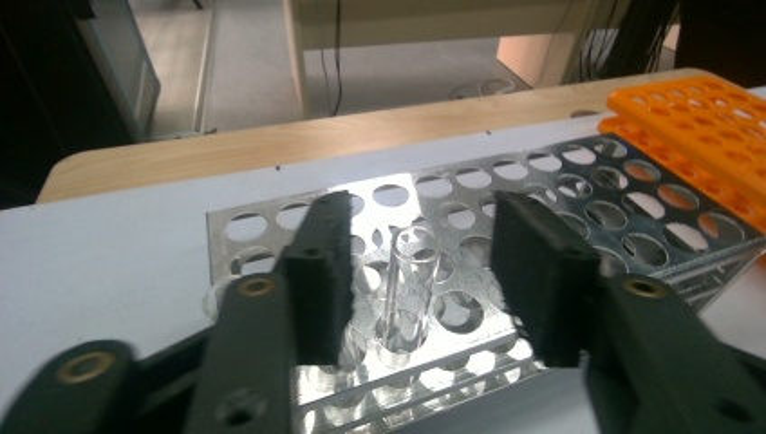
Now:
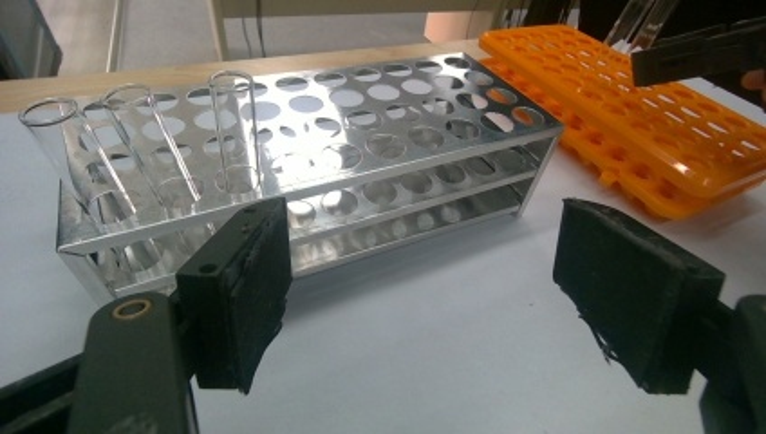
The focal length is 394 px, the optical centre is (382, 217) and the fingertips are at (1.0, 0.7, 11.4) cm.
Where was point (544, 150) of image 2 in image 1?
[737, 268]
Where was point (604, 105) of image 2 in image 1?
out of view
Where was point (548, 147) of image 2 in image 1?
[744, 265]
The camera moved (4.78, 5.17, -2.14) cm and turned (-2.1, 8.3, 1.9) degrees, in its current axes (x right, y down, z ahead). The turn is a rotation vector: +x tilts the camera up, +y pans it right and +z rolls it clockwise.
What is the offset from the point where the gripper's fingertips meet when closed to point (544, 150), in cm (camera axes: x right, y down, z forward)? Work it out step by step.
Same point in image 1: (737, 268)
Lens distortion: small
Without the rotation = (737, 268) rotated by (2.1, -8.3, -1.9) degrees = (645, 239)
Shift in x = 645 - 544 = 101 px
Pixels from centre = 645 - 382 = 263 px
Depth = (focal length × move right - pixels from centre × move ahead) / shift = (394 × 4.78 - 263 × (-2.14)) / 101 = (1883.32 - (-562.82)) / 101 = 2446.14 / 101 = 24.2 cm
Right of the camera = (x - centre x) × depth / focal length = (544 - 382) × 24.2 / 394 = 10.0 cm
Down from the camera = (y - centre y) × depth / focal length = (150 - 217) × 24.2 / 394 = -4.1 cm
From the fingertips = (right, down, depth) - fingertips = (10.0, -4.1, 24.2) - (1.0, 0.7, 11.4) = (9.0, -4.8, 12.8) cm
Between the fingers? no
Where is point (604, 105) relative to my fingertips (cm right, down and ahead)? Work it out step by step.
Same point in image 1: out of view, so can't triangulate
Depth by eye ≈ 30.3 cm
Right of the camera ≈ 17.2 cm
Down from the camera ≈ -8.7 cm
From the fingertips = (right, down, depth) - fingertips = (17.2, -8.7, 30.3) - (1.0, 0.7, 11.4) = (16.2, -9.4, 18.9) cm
Between the fingers? no
